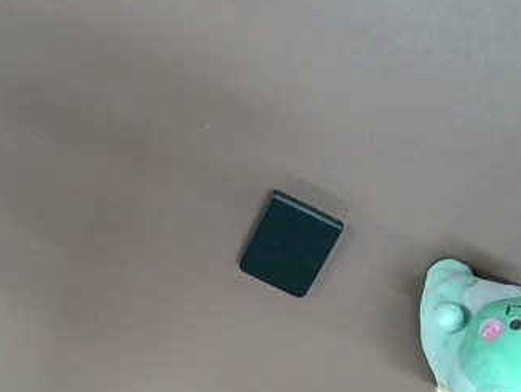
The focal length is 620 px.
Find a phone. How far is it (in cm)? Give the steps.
Position in the image: (293, 244)
Edge pixels: (270, 283), (309, 204)
Span in the image = √((309 - 270)² + (283 - 204)²) = 88 px
Actual span ≈ 8.6 cm
Depth = focal length · actual span / span in the image = 620 · 8.6 / 88 = 60.6 cm
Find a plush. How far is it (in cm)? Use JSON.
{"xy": [517, 372], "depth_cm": 41.2}
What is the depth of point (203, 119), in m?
0.567
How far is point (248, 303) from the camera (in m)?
0.618
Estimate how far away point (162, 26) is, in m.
0.546
